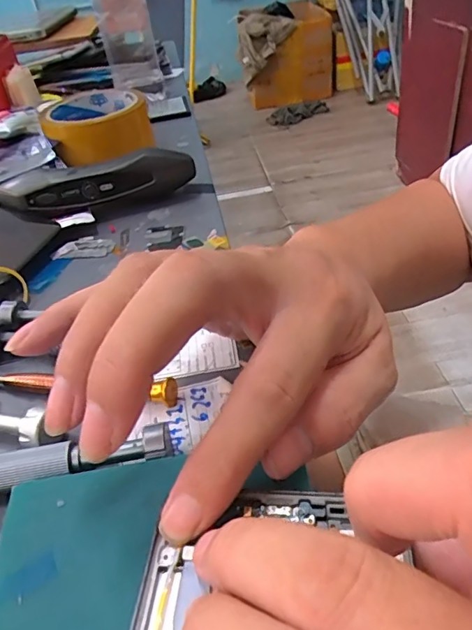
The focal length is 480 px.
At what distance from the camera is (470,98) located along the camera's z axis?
1343mm

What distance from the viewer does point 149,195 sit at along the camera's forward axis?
363 millimetres

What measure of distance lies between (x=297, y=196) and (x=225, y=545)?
1.848 meters

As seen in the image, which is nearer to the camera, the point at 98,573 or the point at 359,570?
the point at 359,570

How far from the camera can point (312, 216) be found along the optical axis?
177.1 centimetres

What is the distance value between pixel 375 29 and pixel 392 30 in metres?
0.088

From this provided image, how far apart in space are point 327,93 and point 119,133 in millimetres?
2454

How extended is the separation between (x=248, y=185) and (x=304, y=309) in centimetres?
200.3

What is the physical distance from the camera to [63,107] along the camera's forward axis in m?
0.446

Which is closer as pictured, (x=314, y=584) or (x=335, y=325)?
(x=314, y=584)

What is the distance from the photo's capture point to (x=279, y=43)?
233.6 centimetres

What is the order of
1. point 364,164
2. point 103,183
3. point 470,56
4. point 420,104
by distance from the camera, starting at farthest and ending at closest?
point 364,164, point 420,104, point 470,56, point 103,183

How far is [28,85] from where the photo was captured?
1.842 ft

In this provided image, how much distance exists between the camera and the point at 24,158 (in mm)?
393

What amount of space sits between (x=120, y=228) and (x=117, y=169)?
4.3cm

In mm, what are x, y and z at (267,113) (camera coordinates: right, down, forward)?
(162, -1052, 2503)

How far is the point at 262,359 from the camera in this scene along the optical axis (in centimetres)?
15.6

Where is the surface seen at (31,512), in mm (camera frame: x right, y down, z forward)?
(-72, 69, 169)

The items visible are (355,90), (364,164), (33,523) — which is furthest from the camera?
(355,90)

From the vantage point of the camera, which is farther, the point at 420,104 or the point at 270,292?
the point at 420,104

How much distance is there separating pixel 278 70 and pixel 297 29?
0.650ft

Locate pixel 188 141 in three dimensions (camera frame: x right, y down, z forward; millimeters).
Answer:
(-46, -167, 460)

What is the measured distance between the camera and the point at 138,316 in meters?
0.131
